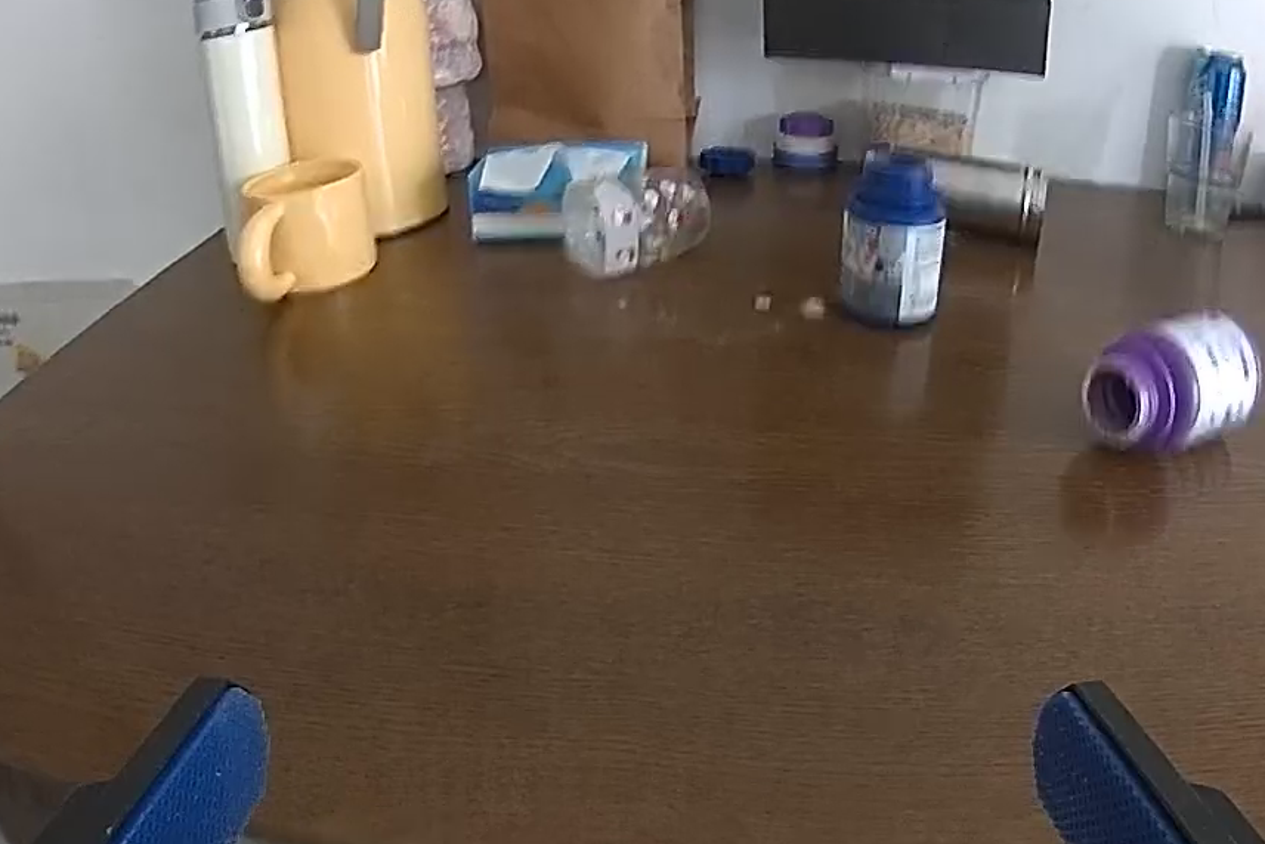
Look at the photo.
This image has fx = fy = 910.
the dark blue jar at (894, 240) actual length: 10.3 cm
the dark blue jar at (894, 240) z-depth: 51.1 cm
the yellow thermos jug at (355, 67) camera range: 62.9 cm
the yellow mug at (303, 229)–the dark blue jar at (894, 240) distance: 38.7 cm
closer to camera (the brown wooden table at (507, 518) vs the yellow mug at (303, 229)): the brown wooden table
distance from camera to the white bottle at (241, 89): 59.6 cm
